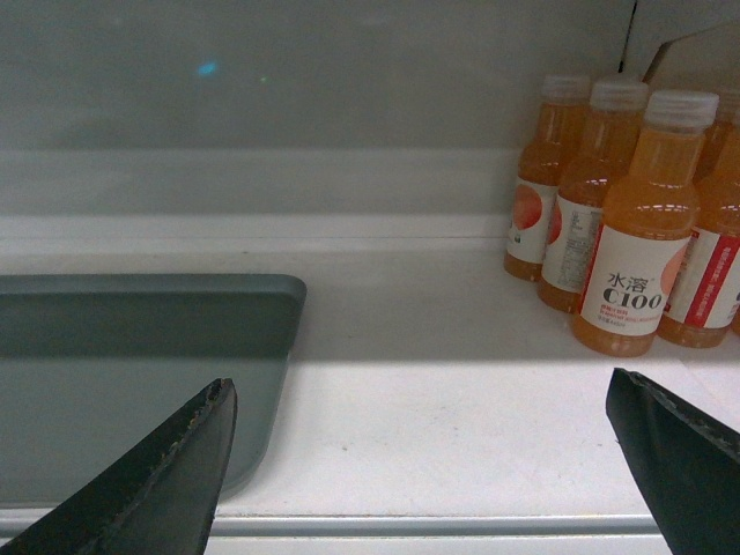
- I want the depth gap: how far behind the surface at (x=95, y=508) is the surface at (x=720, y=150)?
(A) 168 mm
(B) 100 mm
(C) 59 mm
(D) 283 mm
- D
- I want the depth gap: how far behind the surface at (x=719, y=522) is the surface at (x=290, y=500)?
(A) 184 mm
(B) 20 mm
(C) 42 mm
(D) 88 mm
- A
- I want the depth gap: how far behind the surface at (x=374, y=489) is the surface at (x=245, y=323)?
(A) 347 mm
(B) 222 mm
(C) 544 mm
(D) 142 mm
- D
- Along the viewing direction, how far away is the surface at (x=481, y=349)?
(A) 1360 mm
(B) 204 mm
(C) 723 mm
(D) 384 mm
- D
